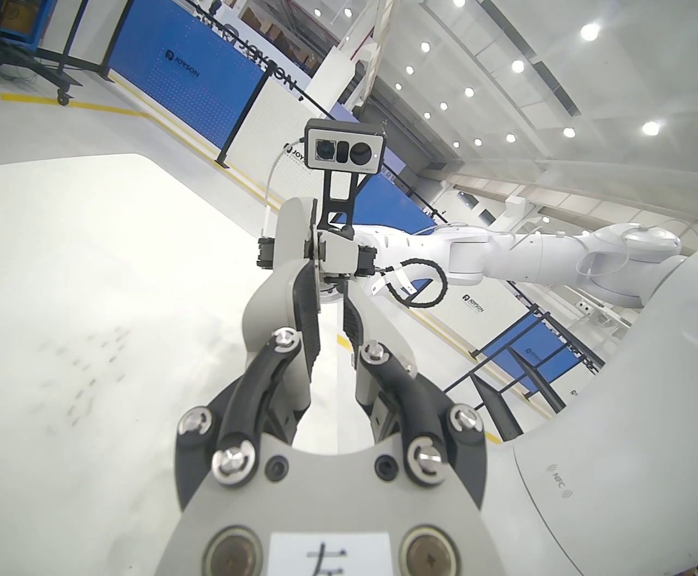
The point at (194,241) and the point at (434,337): which is further from the camera? Format: JSON
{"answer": "point at (434,337)"}
Which is further into the scene, the point at (121,479) or the point at (541,204)? Format: JSON
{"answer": "point at (541,204)"}
how far away is the point at (222,201) from the camera in this shot
I need it in feet. Format: JSON
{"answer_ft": 8}
What is the Euclidean distance between the point at (325,17) and the point at (434,337)? I need it in feet. Format: JSON
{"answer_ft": 19}
Estimate the camera's range to the point at (473,51). I need it in feet. Format: JSON
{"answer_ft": 12}
Report the depth value at the point at (325,17). I need it in feet. Format: JSON
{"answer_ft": 14}
Roughly how far is the point at (194,241) from the point at (473,51) in the actual scene? I need it in feet. Format: JSON
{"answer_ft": 18}
